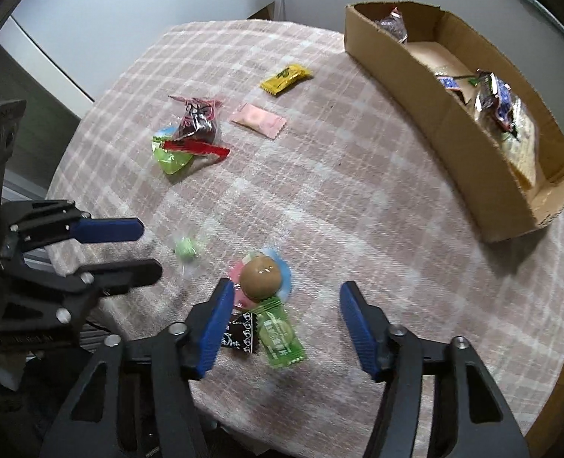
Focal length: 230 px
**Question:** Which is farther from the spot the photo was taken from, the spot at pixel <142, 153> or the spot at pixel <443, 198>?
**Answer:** spot at pixel <142, 153>

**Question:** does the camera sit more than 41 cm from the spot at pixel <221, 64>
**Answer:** no

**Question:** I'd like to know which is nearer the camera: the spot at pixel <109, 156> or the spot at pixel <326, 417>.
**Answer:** spot at pixel <326, 417>

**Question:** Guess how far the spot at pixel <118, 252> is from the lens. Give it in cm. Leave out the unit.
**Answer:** 17.6

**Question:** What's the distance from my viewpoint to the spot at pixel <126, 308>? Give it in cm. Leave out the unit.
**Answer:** 16.1

